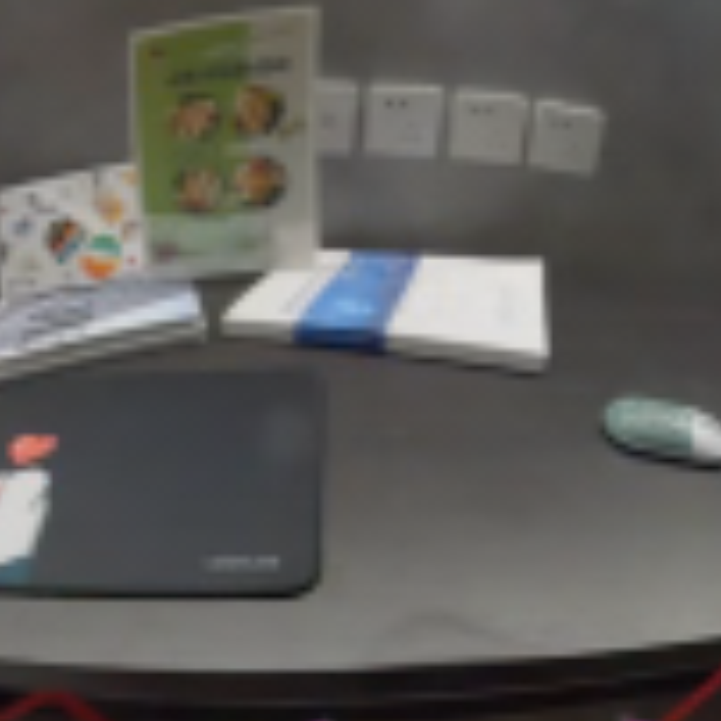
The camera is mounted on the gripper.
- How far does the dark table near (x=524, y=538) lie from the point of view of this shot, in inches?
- 14 in
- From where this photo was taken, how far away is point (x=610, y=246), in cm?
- 80 cm
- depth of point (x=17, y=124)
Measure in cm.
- 69 cm
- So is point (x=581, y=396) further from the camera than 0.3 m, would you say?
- Yes
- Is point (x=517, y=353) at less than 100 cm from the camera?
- Yes
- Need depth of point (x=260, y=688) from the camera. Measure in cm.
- 27 cm
